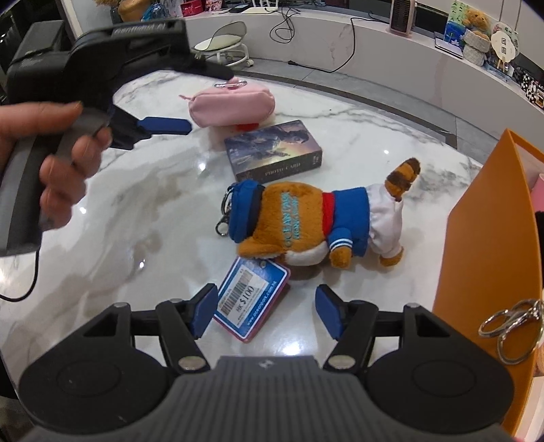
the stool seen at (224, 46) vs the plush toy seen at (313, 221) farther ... the stool
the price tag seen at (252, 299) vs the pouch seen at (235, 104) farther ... the pouch
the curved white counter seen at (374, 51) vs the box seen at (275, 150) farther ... the curved white counter
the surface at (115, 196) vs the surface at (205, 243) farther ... the surface at (115, 196)
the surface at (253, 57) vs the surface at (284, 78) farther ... the surface at (253, 57)
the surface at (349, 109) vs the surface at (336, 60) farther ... the surface at (336, 60)
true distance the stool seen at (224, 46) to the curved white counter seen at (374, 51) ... 763 millimeters
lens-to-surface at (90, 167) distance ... 143 millimeters
